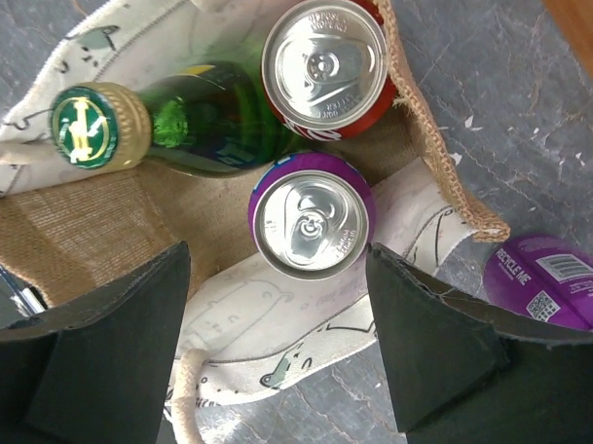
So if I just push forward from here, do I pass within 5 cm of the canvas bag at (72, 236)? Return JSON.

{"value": false}

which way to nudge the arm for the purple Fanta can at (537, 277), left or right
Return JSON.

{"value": "right"}

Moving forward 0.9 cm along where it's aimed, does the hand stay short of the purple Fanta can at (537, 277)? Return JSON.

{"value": true}

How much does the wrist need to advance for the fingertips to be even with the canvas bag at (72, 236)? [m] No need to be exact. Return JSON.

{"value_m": 0.04}

